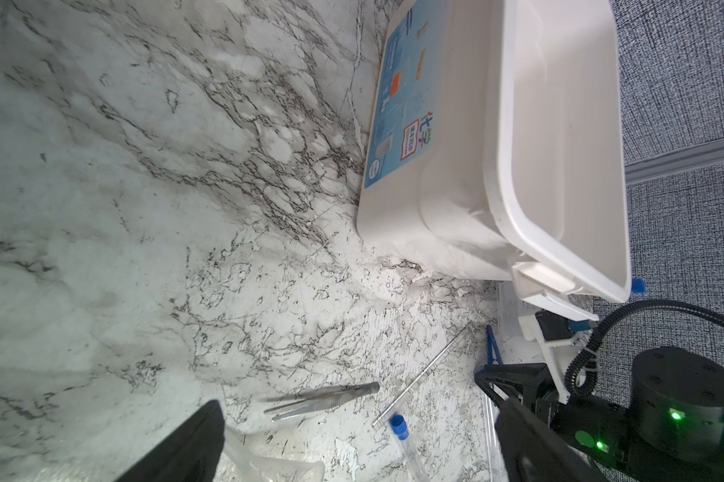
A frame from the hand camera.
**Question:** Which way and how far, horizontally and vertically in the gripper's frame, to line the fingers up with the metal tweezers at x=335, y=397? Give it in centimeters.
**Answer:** left 2 cm, down 14 cm

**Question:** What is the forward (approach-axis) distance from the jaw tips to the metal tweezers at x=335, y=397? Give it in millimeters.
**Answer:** 120 mm

